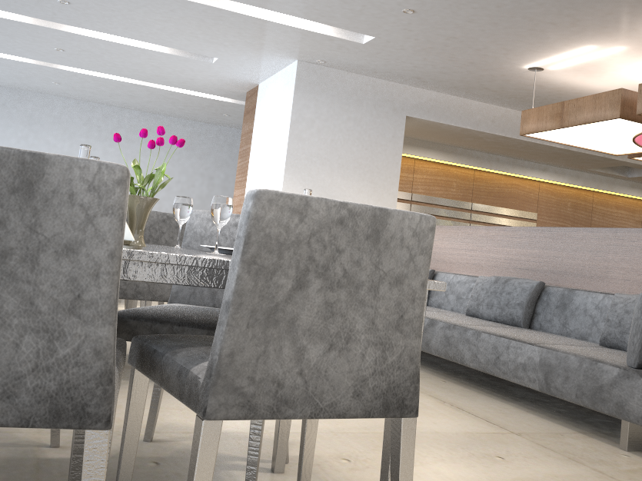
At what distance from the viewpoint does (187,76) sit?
775cm

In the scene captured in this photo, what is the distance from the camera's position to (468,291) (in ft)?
16.3

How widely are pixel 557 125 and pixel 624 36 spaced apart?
0.89 metres

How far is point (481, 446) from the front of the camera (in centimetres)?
266

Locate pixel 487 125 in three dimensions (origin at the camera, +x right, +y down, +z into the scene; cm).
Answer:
(183, -126, 738)

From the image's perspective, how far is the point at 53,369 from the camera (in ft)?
3.17

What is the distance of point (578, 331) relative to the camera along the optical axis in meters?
3.91

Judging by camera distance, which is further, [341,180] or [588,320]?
[341,180]

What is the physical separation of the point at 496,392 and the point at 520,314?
1.95ft

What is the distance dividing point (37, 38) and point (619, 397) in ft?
20.9

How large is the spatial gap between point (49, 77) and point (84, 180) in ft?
28.1

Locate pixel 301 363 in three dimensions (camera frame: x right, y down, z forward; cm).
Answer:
(-3, 21, 117)

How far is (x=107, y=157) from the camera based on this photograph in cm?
1022

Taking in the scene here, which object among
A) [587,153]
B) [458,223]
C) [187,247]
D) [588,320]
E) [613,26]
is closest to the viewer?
[187,247]

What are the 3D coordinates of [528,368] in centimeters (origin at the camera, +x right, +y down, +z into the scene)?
(101, 62, 335)

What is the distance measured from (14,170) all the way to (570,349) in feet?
9.41

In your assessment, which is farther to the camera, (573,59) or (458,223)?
(458,223)

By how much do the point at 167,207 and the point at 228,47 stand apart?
15.3 ft

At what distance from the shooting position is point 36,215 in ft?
3.08

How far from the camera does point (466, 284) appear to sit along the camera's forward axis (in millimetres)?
5033

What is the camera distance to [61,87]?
30.4 feet

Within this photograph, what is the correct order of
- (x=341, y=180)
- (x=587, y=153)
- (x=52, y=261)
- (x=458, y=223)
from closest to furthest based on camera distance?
(x=52, y=261) → (x=341, y=180) → (x=587, y=153) → (x=458, y=223)

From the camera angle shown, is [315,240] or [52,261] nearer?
[52,261]
